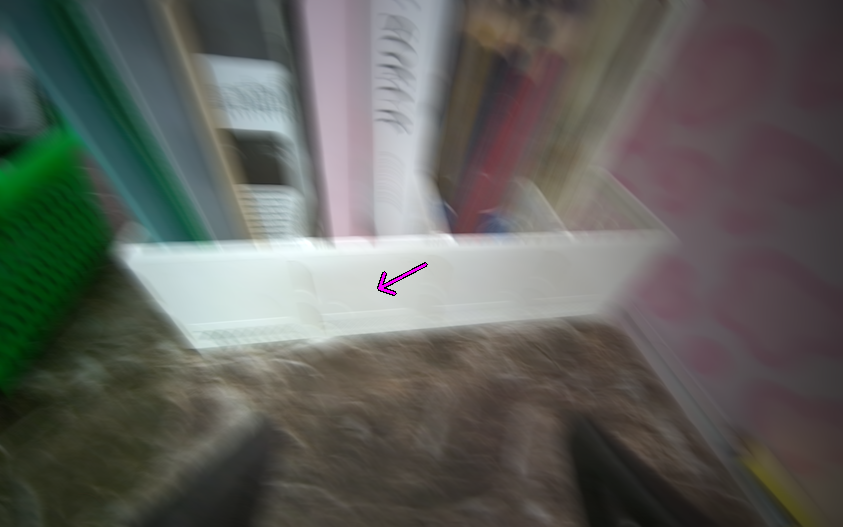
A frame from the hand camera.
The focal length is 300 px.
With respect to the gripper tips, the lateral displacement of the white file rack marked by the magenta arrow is 2.6cm left.
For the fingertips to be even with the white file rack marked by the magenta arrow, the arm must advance 10.0cm.
